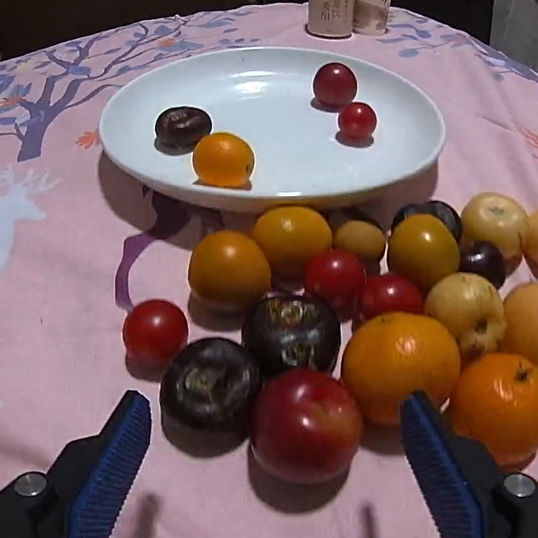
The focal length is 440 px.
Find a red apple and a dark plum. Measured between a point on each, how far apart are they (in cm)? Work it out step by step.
Red apple: at (305, 425), depth ≈ 13.5 cm
Dark plum: at (180, 126), depth ≈ 28.9 cm
Gap in the image plane ≈ 17.6 cm
Depth gap = 28.9 − 13.5 = 15.4 cm
Total distance = √(gap in the image plane² + depth gap²) = √(17.6² + 15.4²) = 23.4 cm
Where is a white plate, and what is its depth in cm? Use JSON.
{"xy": [167, 162], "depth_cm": 29.0}
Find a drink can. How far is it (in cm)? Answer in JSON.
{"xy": [328, 7], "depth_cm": 50.5}
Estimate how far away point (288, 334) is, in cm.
17.8
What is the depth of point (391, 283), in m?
0.191
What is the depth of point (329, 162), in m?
0.292
